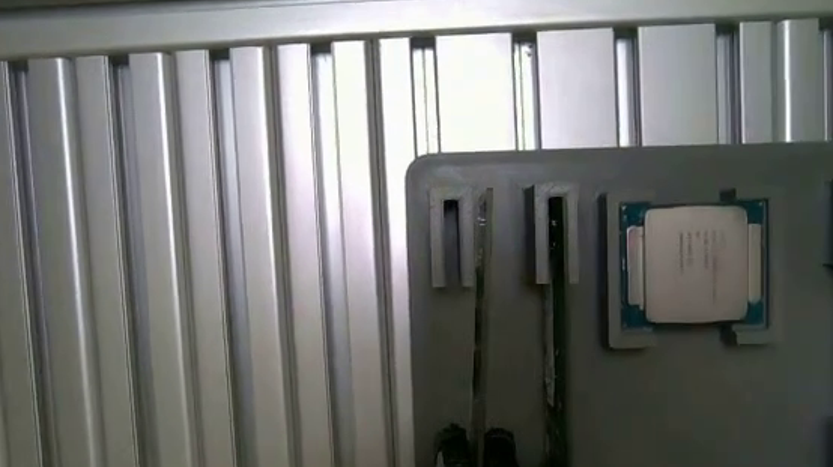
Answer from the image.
How much jaw opening does the square silver processor chip located at (695, 245) require in centimeters? Tell me briefly.
Answer:
Somewhere near 3.8 cm.
What's the depth of the square silver processor chip located at (695, 245) in this frame in centimeters? Answer in a sentence.
Answer:
I'd estimate 21.4 cm.
